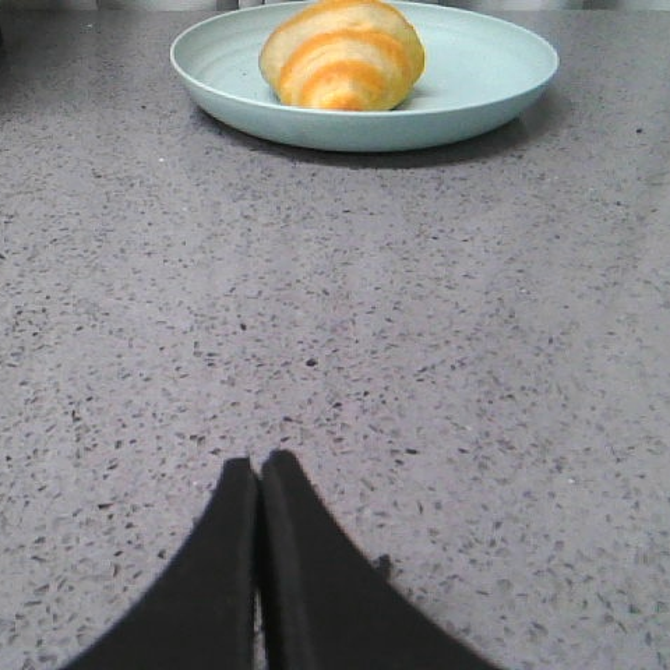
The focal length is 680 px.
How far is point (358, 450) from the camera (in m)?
0.180
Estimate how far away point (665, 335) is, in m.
0.217
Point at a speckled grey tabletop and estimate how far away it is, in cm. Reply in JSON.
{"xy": [21, 349], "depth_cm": 21.3}
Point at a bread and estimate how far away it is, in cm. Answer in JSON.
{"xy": [342, 53], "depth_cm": 32.4}
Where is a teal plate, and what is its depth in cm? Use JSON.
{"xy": [480, 77], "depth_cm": 38.7}
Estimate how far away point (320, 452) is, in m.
0.180
